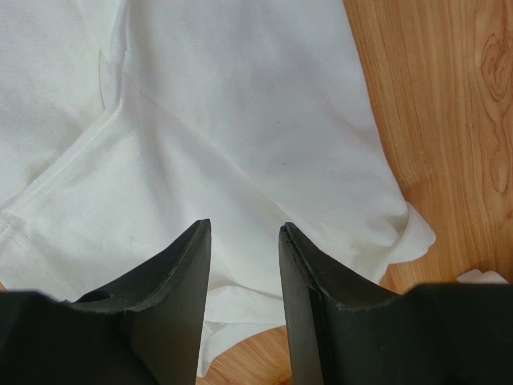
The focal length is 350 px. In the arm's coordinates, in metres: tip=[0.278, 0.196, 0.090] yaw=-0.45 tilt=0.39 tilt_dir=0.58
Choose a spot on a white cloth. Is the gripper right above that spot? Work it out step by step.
White cloth: pixel (231, 139)
Spot straight below the gripper: (219, 152)
Error right in the picture ≈ 0.009 m
Error up in the picture ≈ 0.007 m
Picture right, in the arm's axes = (cos(yaw), sin(yaw)) = (cos(-0.45), sin(-0.45)) = (0.900, -0.435)
Picture up, in the arm's axes = (-sin(yaw), cos(yaw)) = (0.435, 0.900)
Move = error right · picture right + error up · picture up = 0.009 · (0.900, -0.435) + 0.007 · (0.435, 0.900) = (0.011, 0.002) m
New position = tip + move = (0.278, 0.196) + (0.011, 0.002) = (0.289, 0.198) m
Length of the move = √(0.011² + 0.002²) = 0.011 m
Lined up (within 0.02 m)? 0.011 < 0.02, so yes
